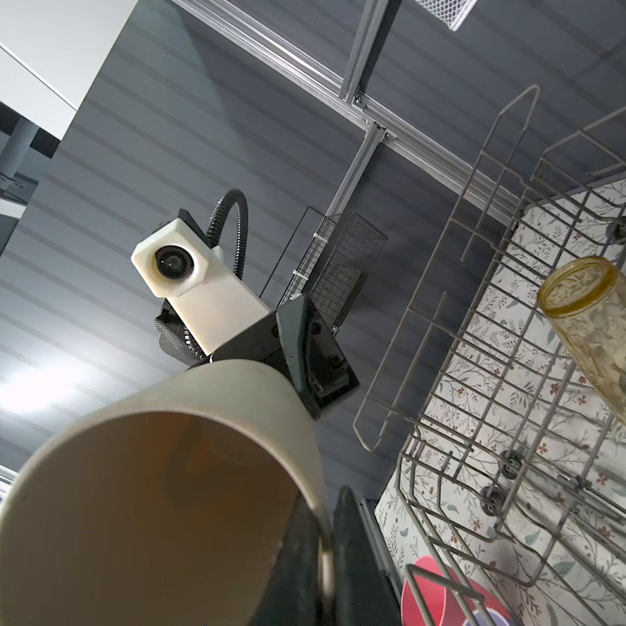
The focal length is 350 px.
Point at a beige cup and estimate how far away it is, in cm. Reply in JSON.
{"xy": [138, 529], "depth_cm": 12.0}
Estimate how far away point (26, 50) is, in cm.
155.7
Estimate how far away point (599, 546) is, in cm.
34.4
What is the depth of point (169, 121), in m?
0.738
